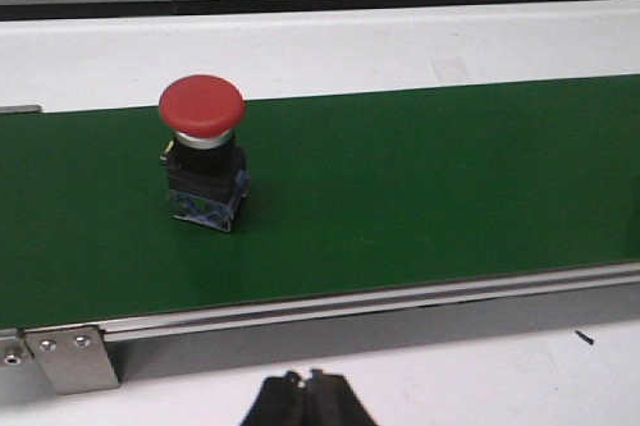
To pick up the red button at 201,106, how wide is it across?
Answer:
Something like 3.9 cm.
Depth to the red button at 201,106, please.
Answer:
About 29.1 cm from the camera.
